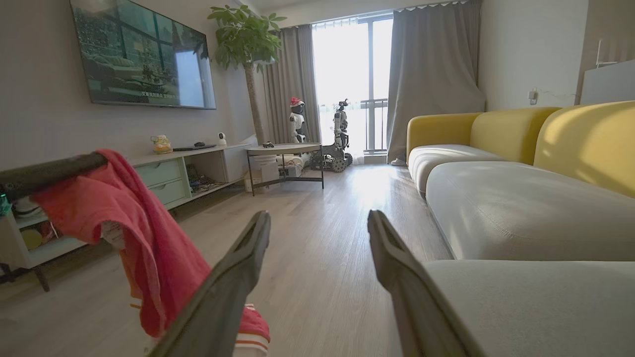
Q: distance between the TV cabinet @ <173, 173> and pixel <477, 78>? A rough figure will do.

About 365 cm.

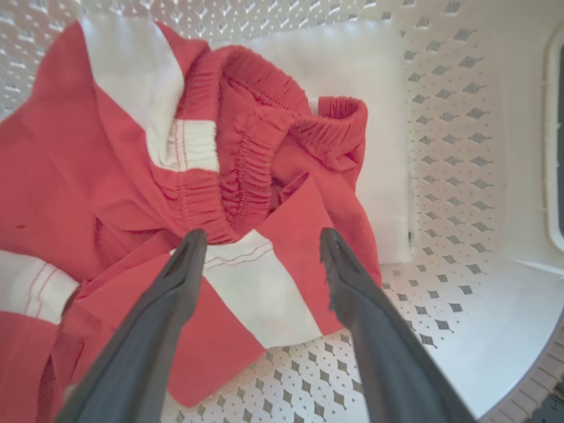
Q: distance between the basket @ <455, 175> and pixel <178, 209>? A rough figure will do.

About 15 cm.

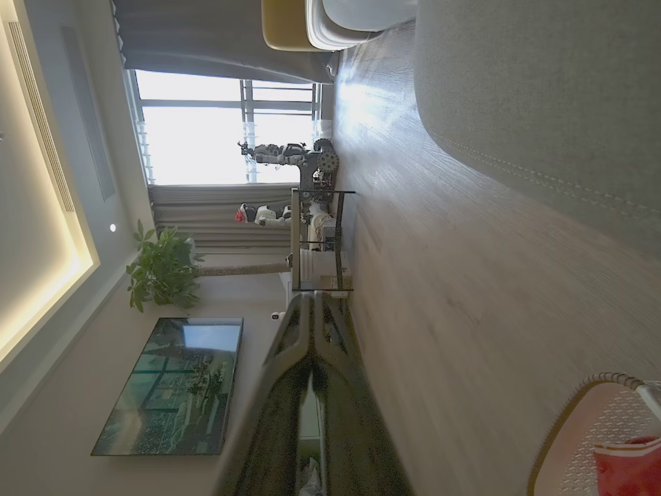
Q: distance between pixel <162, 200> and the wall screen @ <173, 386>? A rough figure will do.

About 228 cm.

